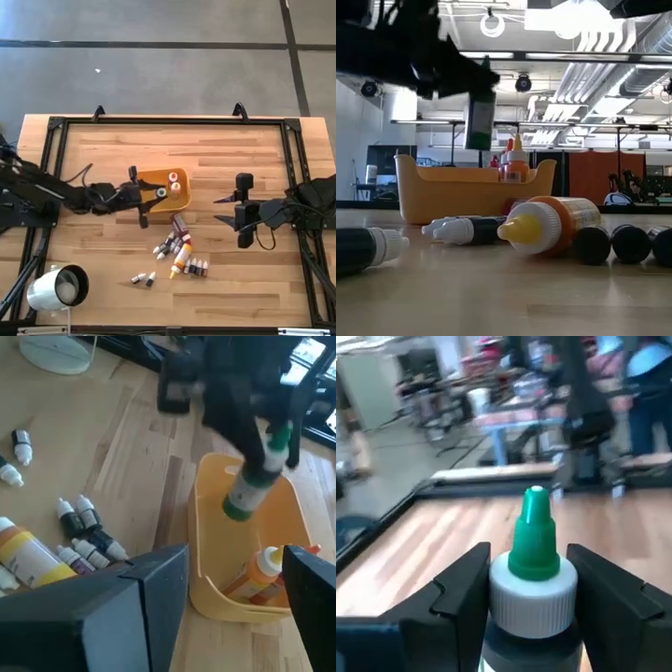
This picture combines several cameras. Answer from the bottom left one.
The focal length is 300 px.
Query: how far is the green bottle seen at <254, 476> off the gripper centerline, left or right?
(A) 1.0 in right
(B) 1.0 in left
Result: (A)
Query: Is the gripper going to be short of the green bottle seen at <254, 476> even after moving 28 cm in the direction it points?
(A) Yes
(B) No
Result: (B)
